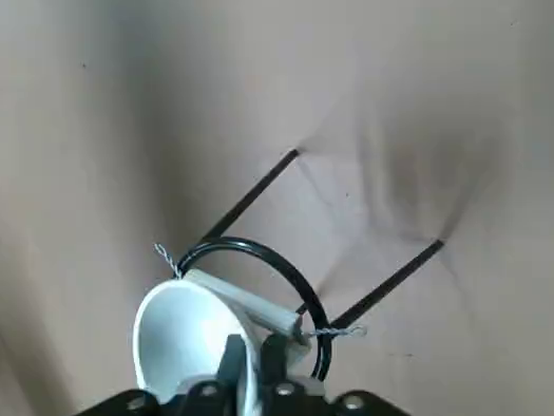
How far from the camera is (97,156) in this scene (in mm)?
378

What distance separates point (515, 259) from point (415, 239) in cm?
5.7

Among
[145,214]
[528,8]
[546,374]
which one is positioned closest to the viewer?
[528,8]

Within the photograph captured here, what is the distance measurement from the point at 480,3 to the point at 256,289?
243 millimetres

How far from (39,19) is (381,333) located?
1.284 ft

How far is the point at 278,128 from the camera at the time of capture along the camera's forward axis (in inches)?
11.11

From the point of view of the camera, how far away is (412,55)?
0.753 feet

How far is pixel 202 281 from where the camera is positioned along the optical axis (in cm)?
17.1

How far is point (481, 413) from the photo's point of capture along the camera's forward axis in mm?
270

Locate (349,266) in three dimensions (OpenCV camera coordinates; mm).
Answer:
(51, 41, 286)

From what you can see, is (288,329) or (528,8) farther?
(528,8)

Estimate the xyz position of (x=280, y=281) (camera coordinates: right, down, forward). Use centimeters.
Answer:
(0.2, 5.7, 31.9)

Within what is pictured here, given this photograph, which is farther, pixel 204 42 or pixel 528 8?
pixel 204 42

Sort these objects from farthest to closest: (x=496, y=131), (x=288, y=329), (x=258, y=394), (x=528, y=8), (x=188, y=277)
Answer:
(x=496, y=131), (x=528, y=8), (x=188, y=277), (x=288, y=329), (x=258, y=394)

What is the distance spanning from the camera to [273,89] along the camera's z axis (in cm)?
27.6

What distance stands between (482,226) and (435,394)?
128 mm

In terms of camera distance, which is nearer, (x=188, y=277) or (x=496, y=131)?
(x=188, y=277)

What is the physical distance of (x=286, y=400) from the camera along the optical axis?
0.337ft

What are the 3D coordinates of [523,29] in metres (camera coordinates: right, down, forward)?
(0.123, -0.089, 0.202)

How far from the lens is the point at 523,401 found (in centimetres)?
25.5

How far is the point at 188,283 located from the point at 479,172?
172mm

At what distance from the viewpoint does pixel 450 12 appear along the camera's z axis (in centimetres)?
21.5

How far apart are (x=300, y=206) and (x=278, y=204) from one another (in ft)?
0.058
